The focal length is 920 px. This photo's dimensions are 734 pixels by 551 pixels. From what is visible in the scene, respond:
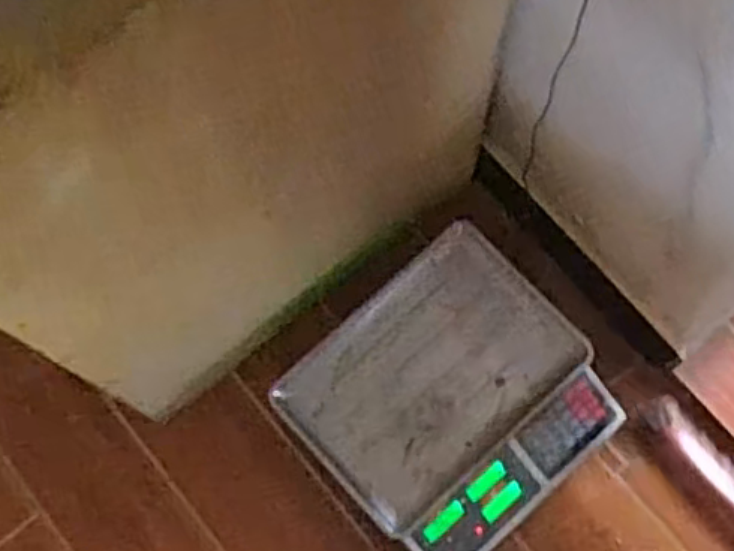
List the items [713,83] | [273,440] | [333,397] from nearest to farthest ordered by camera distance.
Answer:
[713,83], [333,397], [273,440]

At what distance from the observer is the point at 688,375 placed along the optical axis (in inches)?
45.80

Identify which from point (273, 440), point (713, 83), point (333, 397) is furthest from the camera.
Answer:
point (273, 440)

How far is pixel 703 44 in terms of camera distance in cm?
70.4

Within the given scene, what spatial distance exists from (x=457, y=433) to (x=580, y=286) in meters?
0.291

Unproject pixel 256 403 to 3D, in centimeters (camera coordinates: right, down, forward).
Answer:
(-14.4, 16.8, 120.0)

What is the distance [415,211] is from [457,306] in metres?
0.154

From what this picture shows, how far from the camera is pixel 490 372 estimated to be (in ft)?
3.656

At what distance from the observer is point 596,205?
1.050 metres

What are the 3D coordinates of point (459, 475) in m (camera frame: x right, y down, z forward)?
(0.112, 0.243, 1.108)

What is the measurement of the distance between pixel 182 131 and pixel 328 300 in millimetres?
604

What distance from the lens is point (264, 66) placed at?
2.168ft

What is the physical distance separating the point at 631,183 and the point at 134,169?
0.529 m

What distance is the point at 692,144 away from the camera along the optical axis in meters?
0.809

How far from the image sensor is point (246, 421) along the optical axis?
3.933 ft

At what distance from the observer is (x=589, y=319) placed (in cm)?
124.2

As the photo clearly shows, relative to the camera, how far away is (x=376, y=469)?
1073 millimetres

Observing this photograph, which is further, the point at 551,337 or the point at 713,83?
the point at 551,337

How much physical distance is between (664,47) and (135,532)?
2.845ft

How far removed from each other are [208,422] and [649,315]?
571 mm

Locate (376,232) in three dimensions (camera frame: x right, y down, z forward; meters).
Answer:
(0.013, -0.055, 1.190)

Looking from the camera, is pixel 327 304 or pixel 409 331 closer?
pixel 409 331
